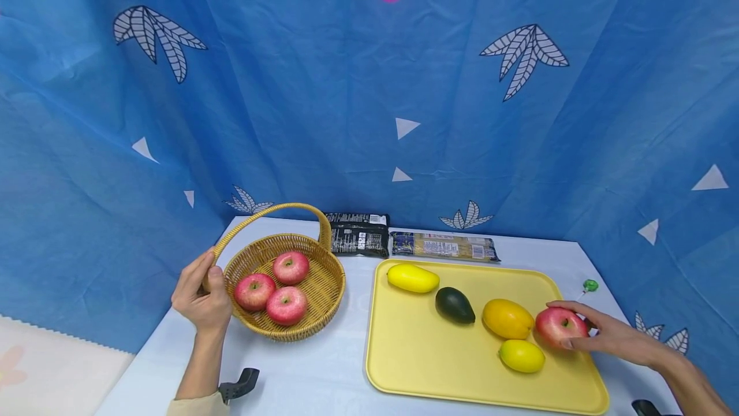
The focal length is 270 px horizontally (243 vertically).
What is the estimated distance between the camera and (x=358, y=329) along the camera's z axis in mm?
558

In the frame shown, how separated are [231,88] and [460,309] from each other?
2.186 ft

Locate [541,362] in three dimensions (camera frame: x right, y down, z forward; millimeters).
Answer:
(312, 312, 483)

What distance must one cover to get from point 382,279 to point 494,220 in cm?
37.3

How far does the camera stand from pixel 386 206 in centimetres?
77.0

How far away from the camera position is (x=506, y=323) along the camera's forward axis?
0.507 m

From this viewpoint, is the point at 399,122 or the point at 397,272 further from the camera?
the point at 397,272

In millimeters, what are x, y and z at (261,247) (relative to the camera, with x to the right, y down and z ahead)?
(-267, 107, 648)

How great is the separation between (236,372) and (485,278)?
1.816 feet

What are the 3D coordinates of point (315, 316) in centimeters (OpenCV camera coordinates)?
(-11.6, 25.5, 56.3)

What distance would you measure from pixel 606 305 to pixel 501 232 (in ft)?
0.924

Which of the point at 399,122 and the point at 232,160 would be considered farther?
the point at 232,160

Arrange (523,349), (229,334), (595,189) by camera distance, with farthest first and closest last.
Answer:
(595,189) > (229,334) > (523,349)

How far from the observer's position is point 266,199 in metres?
0.748

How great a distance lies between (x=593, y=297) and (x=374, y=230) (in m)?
0.542

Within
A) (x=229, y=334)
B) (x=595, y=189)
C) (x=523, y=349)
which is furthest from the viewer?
(x=595, y=189)

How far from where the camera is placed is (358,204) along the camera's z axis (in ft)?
2.499

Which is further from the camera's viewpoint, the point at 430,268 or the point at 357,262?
the point at 357,262

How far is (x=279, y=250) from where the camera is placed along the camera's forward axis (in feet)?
2.219

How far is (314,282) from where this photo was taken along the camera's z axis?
631 mm

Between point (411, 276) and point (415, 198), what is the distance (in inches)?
9.03

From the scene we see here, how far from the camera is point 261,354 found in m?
0.518

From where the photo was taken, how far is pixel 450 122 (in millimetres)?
539
